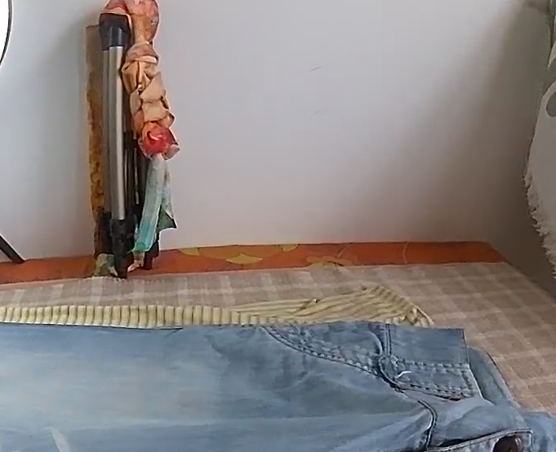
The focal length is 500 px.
> Which lies at a shorter distance from the camera: the point at <285, 339> or the point at <509, 126>?
The point at <285, 339>, I think.
> Depth reading at the point at <392, 356>?
The camera is 411 mm from the point at <392, 356>.
> Depth to the point at <219, 140>, please.
Somewhere near 619 mm.
> What's the distance to the point at <186, 211> from the camera position?
The camera is 644 mm from the point at <186, 211>.
> Seen from the camera, which is farther off, the point at <282, 288> or the point at <162, 334>?
The point at <282, 288> is more distant.
> In the actual world, the point at <162, 334> is how far from the point at <282, 288>?
Roughly 159 mm.
